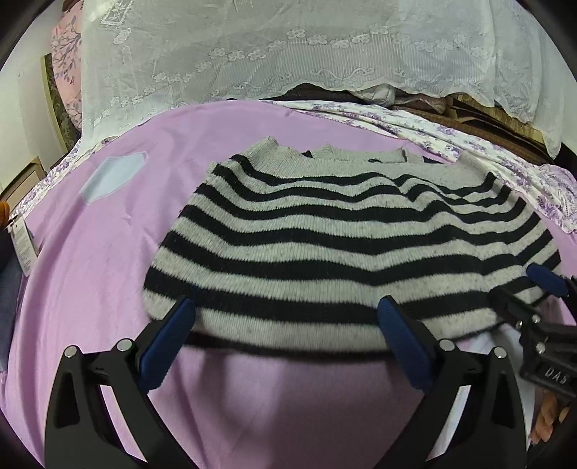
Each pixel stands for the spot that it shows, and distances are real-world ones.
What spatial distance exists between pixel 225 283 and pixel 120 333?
9.1 centimetres

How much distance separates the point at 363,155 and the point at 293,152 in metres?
0.105

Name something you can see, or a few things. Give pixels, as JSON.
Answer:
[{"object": "lilac sheet", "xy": [94, 274]}]

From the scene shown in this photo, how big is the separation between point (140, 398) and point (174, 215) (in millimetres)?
182

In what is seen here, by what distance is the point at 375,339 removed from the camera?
0.104m

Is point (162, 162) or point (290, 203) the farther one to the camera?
point (162, 162)

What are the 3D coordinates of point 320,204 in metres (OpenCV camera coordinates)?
(0.029, -0.027, 0.182)

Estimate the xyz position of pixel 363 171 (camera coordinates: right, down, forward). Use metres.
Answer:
(0.084, -0.070, 0.221)

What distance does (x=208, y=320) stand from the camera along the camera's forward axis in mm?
113

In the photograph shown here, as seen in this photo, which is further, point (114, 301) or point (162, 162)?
point (162, 162)

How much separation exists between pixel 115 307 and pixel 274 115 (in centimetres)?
41.7

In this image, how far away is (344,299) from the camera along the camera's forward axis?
0.387 ft

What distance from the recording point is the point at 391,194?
178mm

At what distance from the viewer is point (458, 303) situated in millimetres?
103

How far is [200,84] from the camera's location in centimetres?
53.3

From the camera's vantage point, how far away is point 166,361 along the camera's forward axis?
0.073 meters

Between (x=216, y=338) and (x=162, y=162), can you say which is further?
(x=162, y=162)

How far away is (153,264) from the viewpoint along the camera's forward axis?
12.9cm
